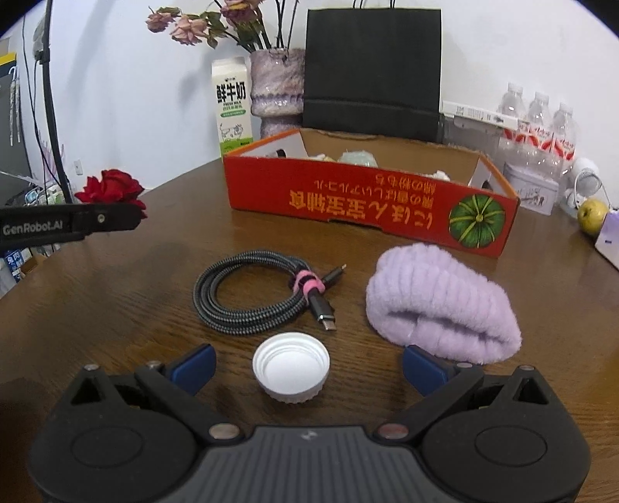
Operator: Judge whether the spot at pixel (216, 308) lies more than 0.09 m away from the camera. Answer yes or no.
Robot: yes
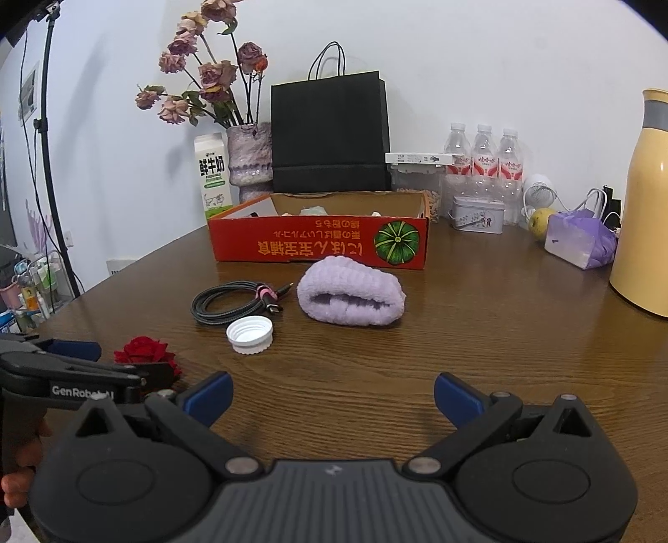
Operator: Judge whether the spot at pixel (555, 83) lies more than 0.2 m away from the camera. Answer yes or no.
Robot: yes
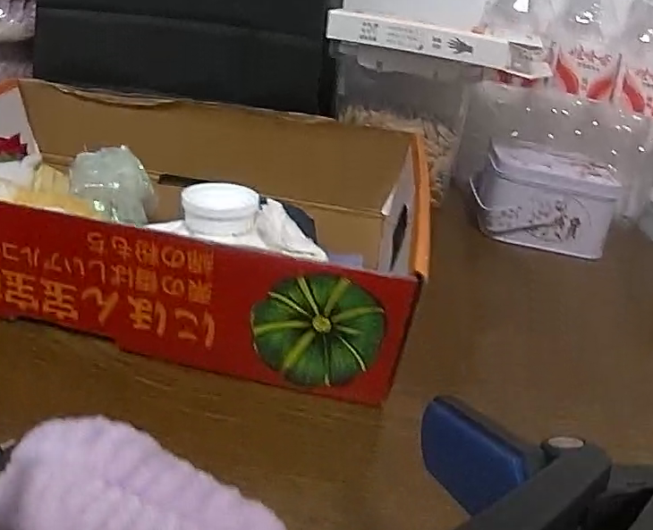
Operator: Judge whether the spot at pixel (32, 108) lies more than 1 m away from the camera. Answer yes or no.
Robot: no
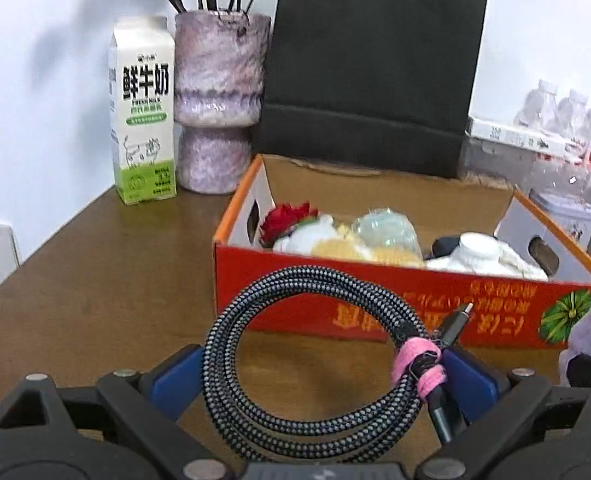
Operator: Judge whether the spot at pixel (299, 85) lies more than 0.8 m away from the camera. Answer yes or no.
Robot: no
